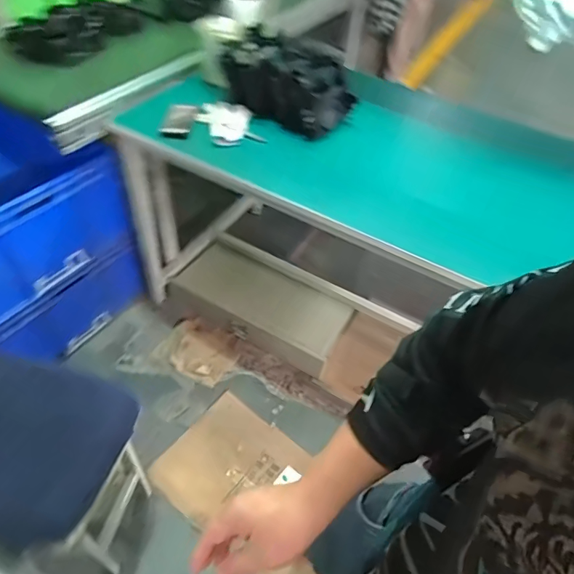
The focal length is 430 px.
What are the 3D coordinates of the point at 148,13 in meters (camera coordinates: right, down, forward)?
(-0.548, -1.083, 1.707)

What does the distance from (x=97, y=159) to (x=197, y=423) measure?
91.9 cm

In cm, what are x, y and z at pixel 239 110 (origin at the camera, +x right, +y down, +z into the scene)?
(-14.3, -53.1, 129.4)

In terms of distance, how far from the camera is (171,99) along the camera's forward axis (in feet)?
4.151

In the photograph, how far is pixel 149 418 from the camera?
1434 mm

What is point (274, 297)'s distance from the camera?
176.0 centimetres

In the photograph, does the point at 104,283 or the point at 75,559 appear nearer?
the point at 75,559

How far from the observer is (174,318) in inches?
71.60

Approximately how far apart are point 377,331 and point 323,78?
1032 millimetres

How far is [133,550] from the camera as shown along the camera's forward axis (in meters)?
1.208

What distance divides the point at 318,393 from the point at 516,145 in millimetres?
1133

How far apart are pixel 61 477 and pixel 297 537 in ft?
2.059

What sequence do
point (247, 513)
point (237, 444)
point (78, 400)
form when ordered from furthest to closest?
point (237, 444) > point (78, 400) > point (247, 513)

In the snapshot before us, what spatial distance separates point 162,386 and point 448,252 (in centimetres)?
139.5

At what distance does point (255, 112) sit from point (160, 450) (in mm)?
1105

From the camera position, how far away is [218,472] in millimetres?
1417

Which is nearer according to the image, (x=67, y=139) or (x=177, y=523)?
(x=67, y=139)

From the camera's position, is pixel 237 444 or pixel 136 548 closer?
pixel 136 548

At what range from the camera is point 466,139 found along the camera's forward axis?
148.3cm

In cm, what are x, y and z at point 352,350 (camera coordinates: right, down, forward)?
(25.2, 24.6, 167.2)

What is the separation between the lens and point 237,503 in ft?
1.377

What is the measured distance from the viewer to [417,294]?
1890 mm

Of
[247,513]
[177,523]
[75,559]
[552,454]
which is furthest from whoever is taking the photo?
[177,523]
